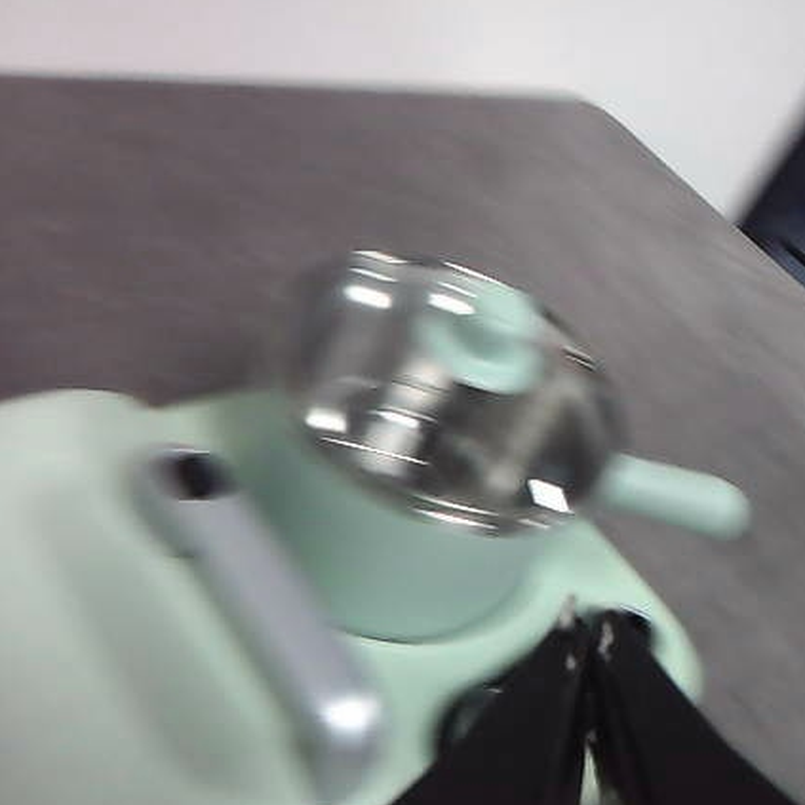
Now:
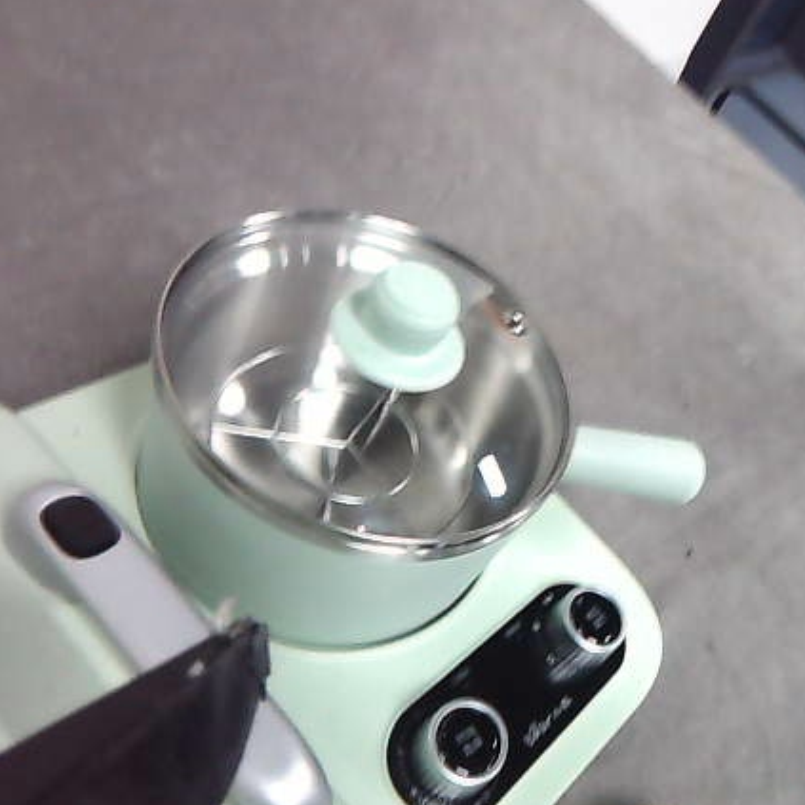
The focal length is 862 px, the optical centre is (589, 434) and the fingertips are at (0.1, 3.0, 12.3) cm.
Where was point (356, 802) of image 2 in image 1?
[400, 765]
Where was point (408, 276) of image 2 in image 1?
[497, 299]
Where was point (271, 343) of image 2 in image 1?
[362, 371]
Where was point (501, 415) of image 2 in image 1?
[557, 439]
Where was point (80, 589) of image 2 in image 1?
[194, 534]
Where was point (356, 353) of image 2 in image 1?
[443, 359]
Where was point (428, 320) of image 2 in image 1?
[516, 331]
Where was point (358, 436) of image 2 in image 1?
[430, 457]
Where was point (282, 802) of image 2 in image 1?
[343, 721]
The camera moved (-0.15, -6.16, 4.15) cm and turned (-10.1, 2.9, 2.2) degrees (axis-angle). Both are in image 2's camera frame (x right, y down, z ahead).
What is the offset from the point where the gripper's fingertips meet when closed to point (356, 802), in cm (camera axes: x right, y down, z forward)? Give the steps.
Match in image 1: (400, 765)
Lens distortion: small
With the camera's turn undone = (400, 765) rotated by (10.1, -2.9, -2.2) degrees = (374, 610)
Disparity in y = 610 − 802 = -192 px
Pixels from centre = 610 − 434 = 176 px
Depth = (focal length × move down − pixels from centre × move ahead) / disparity = (862 × (-6.16) − 176 × 4.15) / (-192) = (-5309.92 − 730.4) / (-192) = -6040.32 / (-192) = 31.5 cm
Right of the camera ≈ -8.4 cm
Down from the camera ≈ 13.3 cm
Offset = (right, down, depth) − fingertips = (-8.4, 13.3, 31.5) − (0.1, 3.0, 12.3) = (-8.5, 10.3, 19.2) cm
Between the fingers? no
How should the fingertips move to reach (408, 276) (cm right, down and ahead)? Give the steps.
Match in image 1: (497, 299)
Lens distortion: small
With the camera's turn undone = (497, 299) rotated by (10.1, -2.9, -2.2) degrees = (439, 140)
Disparity in y = 140 − 276 = -136 px
Pixels from centre = 140 − 434 = -294 px
Depth = (focal length × move down − pixels from centre × move ahead) / disparity = (862 × (-6.16) − (-294) × 4.15) / (-136) = (-5309.92 − (-1220.1)) / (-136) = -4089.82 / (-136) = 30.1 cm
Right of the camera = (x − centre x) × depth / focal length = (408 − 589) × 30.1 / 862 = -6.3 cm
Down from the camera = (y − centre y) × depth / focal length = (276 − 434) × 30.1 / 862 = -5.5 cm
Offset = (right, down, depth) − fingertips = (-6.3, -5.5, 30.1) − (0.1, 3.0, 12.3) = (-6.4, -8.5, 17.8) cm
Between the fingers? no
